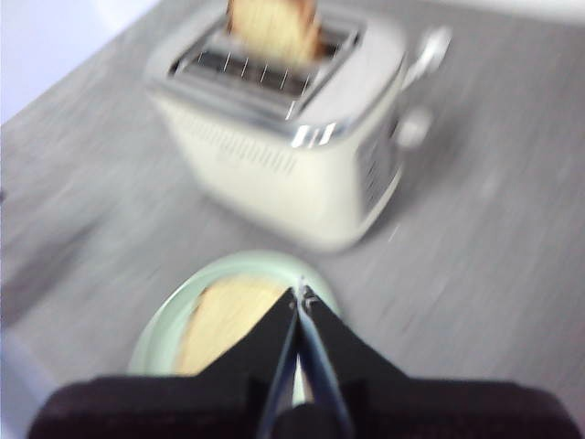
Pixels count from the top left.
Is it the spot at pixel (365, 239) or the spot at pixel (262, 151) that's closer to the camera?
the spot at pixel (262, 151)
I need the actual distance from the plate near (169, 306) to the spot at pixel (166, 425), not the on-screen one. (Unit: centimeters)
roughly 41.4 cm
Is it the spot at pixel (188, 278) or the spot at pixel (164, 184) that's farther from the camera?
the spot at pixel (164, 184)
